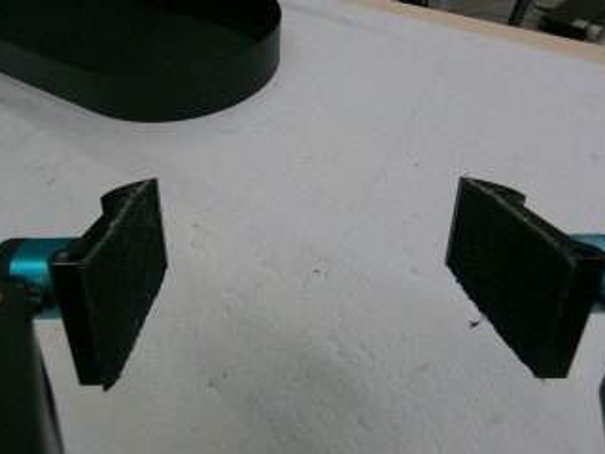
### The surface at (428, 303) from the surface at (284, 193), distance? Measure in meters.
0.08 m

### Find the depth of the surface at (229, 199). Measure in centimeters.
20 cm

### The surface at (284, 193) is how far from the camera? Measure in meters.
0.21 m

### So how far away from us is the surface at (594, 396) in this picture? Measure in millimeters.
150 mm

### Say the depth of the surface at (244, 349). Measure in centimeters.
15 cm

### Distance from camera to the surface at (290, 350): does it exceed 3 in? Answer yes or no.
yes

